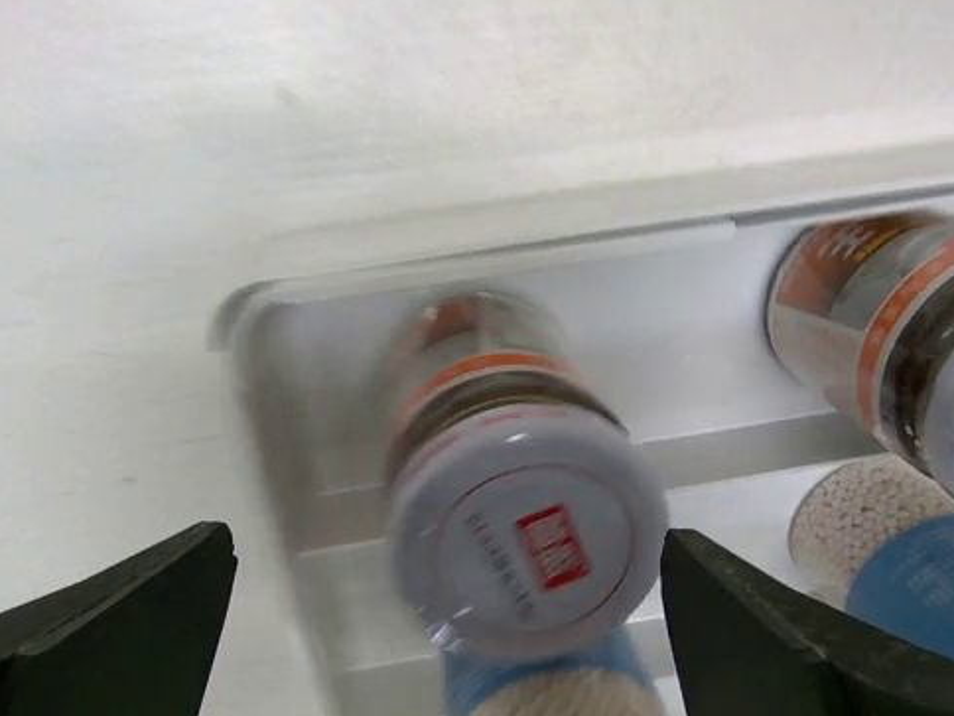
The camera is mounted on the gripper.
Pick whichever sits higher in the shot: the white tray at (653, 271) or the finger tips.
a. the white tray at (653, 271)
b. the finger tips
a. the white tray at (653, 271)
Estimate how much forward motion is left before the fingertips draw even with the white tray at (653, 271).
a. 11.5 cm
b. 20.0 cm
a. 11.5 cm
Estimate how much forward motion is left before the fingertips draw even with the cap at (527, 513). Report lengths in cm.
0.9 cm
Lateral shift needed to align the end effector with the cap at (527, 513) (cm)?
1.7 cm right
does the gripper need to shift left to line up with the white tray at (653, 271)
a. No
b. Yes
a. No
